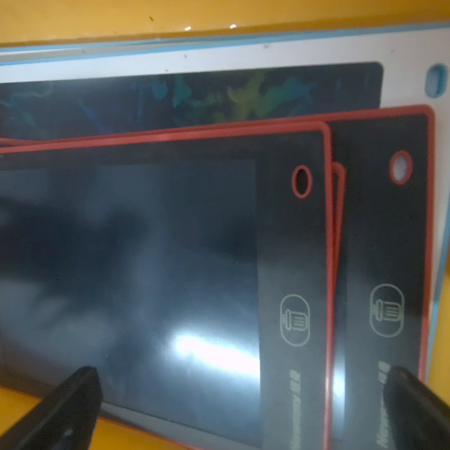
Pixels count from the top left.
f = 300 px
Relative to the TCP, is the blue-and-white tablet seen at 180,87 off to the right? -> no
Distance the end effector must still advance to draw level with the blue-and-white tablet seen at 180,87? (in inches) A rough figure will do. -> 3 inches
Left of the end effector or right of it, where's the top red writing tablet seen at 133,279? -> left
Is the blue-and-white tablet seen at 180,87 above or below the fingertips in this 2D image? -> above
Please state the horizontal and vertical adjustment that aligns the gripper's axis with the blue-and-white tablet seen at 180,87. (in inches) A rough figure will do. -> left: 1 inch / up: 3 inches
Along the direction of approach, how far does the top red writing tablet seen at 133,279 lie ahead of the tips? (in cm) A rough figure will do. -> 5 centimeters
